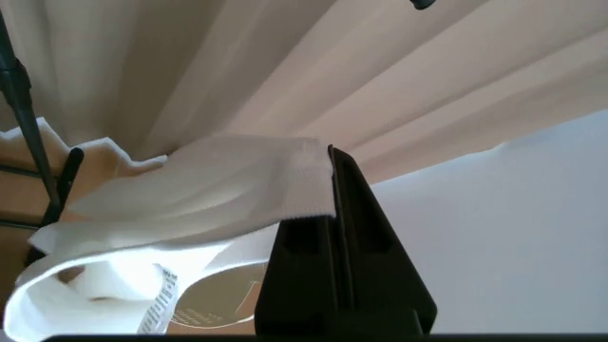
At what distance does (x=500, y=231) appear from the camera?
30.65 inches

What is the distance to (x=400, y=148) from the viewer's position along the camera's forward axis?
3.102 feet

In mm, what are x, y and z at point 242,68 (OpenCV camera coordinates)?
(-128, -222, 673)

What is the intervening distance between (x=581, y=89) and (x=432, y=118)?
28.7 cm

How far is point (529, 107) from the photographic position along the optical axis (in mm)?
696

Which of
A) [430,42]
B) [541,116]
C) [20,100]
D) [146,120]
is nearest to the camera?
[20,100]

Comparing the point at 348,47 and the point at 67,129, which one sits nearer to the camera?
the point at 348,47

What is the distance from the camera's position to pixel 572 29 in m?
0.490

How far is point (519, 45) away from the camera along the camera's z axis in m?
0.529

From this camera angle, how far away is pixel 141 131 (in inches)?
39.22

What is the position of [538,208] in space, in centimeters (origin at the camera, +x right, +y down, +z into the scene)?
(55.8, 8.9, 72.5)

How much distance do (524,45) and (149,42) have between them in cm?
69.9

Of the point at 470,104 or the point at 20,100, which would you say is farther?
the point at 470,104

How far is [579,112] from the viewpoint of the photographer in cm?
68.1

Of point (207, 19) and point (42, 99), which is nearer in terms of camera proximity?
point (207, 19)

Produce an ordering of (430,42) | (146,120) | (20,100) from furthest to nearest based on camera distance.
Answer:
1. (146,120)
2. (430,42)
3. (20,100)

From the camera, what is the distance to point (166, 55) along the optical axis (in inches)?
25.80

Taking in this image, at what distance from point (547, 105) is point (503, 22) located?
0.313m

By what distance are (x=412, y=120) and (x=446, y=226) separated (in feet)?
1.115

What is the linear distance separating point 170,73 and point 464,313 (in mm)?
946

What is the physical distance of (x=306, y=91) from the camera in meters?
0.724

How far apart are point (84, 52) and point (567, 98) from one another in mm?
1037

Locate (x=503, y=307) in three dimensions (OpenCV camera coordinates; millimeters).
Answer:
(482, 327, 735)
